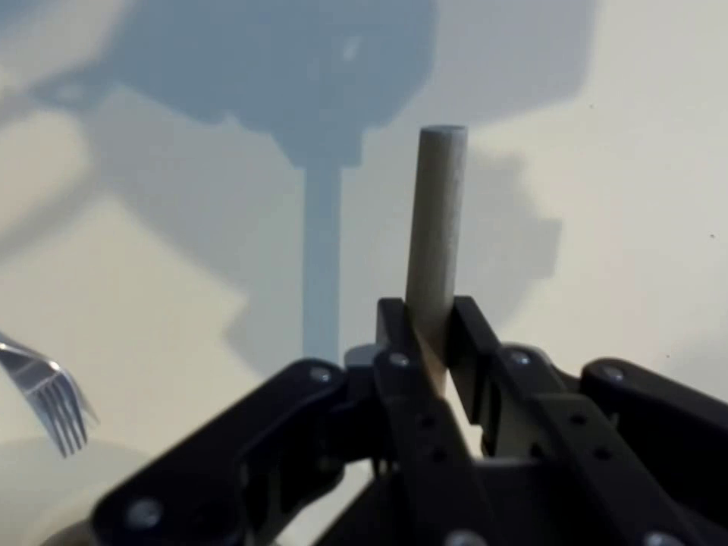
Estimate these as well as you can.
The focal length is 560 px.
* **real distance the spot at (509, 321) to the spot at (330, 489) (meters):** 0.18
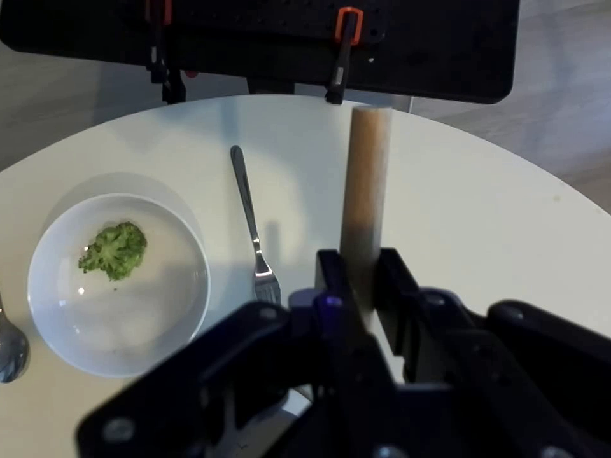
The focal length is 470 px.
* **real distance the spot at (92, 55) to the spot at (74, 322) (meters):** 0.31
